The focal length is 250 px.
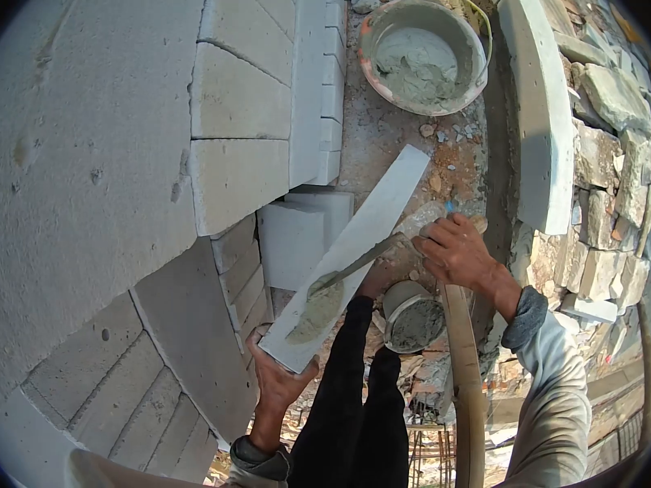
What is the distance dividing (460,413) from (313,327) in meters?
0.359

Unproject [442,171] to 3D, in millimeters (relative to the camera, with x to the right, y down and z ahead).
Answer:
(370, -230, 709)

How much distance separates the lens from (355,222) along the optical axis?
1.485ft

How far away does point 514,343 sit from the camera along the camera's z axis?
0.839 ft

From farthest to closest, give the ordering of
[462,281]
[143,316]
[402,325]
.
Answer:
[402,325]
[462,281]
[143,316]

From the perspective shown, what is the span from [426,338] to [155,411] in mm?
826

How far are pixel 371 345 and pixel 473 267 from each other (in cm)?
80.3

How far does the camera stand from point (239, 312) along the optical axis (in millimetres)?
526

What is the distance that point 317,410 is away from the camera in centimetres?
53.3

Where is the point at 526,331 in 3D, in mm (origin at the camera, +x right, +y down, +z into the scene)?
(272, 116, 240)

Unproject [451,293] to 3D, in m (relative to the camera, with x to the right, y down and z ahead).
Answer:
(0.314, 0.121, 0.558)

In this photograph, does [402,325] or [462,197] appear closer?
[462,197]

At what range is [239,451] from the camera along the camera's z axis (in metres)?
0.274

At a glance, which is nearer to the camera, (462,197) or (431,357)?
(462,197)

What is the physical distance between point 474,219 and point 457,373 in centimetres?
32.7

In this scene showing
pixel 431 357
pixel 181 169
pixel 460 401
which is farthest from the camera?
pixel 431 357

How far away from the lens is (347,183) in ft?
2.491

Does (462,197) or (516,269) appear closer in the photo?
(516,269)

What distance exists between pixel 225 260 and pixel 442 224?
386 mm

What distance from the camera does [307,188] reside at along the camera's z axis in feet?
2.510

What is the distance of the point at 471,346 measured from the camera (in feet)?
1.482

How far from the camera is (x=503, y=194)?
563mm

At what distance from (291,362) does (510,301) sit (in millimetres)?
327
